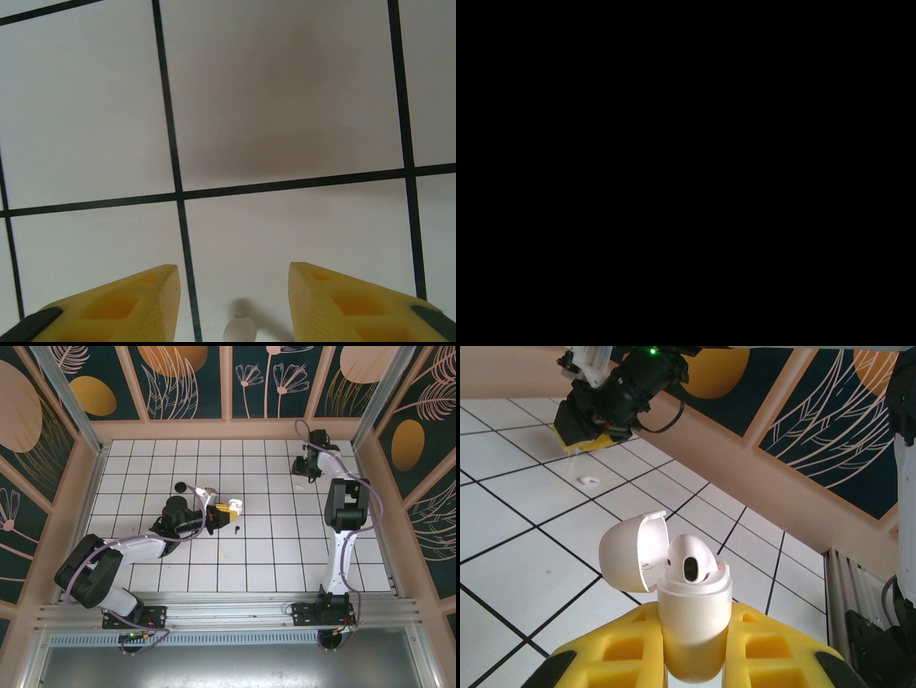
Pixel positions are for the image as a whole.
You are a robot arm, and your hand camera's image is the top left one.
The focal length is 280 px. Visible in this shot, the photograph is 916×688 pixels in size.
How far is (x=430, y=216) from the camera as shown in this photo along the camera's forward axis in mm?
115

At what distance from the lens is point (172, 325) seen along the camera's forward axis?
8.3cm

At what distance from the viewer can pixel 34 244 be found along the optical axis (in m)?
0.150

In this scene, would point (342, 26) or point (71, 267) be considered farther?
point (71, 267)

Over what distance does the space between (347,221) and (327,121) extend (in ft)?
0.144

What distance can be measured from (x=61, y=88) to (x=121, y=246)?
0.086m

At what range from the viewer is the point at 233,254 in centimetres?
13.1

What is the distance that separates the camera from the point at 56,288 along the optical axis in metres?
0.149

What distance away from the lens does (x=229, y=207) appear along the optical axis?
0.130 meters

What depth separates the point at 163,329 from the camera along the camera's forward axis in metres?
0.073

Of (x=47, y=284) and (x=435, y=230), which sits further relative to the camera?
(x=47, y=284)

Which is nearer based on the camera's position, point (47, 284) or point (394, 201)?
point (394, 201)

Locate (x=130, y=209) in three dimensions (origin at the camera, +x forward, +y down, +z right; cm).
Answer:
(13.9, 1.9, -4.8)

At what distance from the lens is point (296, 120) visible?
0.404 ft

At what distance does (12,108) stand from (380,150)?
0.183m

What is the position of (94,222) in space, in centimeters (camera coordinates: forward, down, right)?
(14.3, 2.6, -6.8)

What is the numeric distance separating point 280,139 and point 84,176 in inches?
3.91

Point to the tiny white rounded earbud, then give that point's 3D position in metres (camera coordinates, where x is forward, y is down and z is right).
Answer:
[239, 330], at (0.126, 0.072, 0.005)
